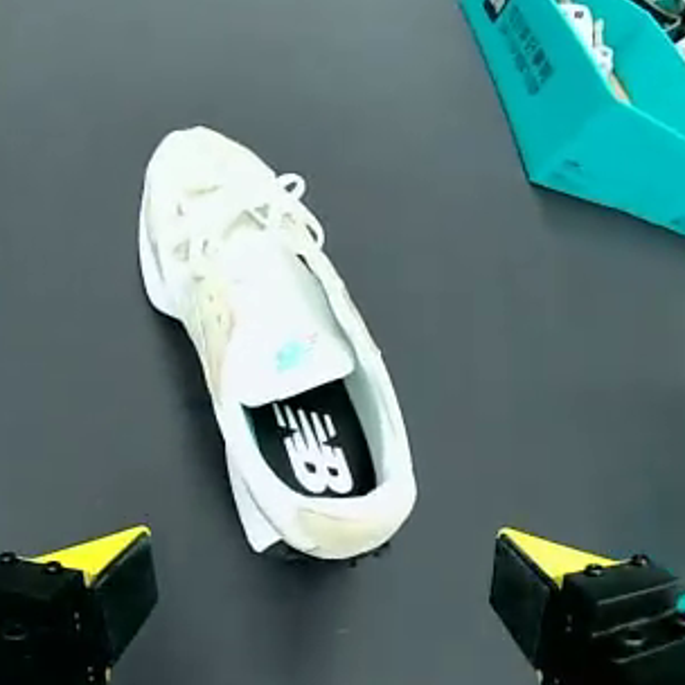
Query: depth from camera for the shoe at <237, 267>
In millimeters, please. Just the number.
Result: 228
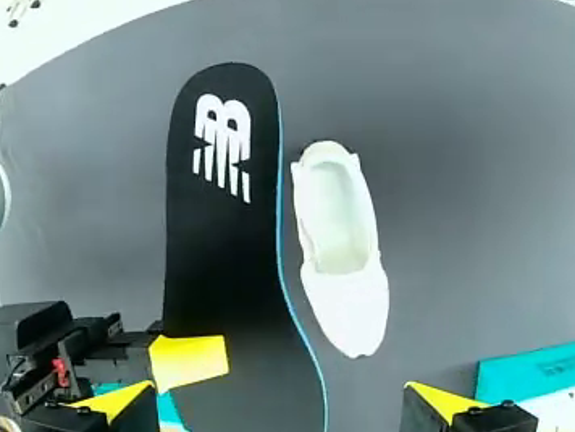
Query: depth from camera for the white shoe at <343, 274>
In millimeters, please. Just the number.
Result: 321
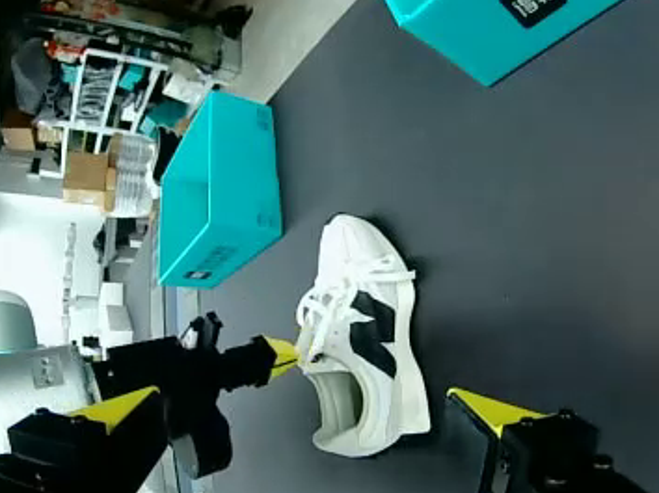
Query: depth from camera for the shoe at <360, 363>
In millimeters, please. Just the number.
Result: 380
